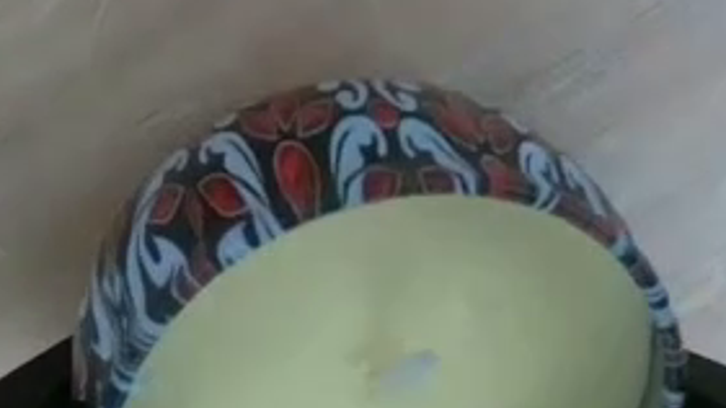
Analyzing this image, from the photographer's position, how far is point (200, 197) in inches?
2.97

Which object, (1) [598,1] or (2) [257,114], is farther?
(1) [598,1]

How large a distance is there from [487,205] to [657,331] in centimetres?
2.3

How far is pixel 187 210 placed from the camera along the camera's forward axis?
75 millimetres

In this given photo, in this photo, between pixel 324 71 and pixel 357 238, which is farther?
pixel 324 71

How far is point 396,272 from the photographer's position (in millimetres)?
81

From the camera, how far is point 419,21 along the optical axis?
0.10 m

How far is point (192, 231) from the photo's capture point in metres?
0.07

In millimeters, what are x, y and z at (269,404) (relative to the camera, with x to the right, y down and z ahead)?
(-10, 21, 86)

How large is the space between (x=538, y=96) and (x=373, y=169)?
4.0cm

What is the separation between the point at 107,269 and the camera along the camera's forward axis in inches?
3.13

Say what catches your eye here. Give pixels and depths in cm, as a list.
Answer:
- patterned candle tin (378, 396): 8.9 cm

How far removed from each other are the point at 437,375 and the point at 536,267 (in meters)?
0.02

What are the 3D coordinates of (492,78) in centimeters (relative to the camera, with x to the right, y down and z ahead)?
(1.5, -1.5, 10.4)

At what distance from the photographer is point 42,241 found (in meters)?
0.10

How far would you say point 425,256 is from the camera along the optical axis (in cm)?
8.1

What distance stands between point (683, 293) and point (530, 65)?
0.146ft
